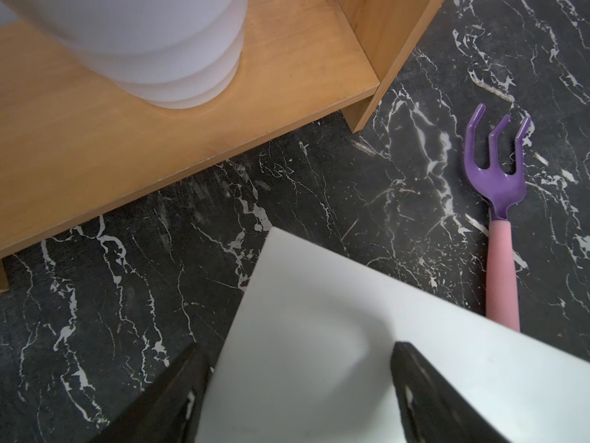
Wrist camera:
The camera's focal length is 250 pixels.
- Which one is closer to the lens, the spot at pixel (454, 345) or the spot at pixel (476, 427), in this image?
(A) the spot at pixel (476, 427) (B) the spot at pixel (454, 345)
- A
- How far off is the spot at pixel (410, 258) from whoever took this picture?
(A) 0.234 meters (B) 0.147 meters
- A
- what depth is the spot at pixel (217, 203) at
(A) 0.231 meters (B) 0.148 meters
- A
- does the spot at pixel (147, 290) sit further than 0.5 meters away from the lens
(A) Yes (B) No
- B
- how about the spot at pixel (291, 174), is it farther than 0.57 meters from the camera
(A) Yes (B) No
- B
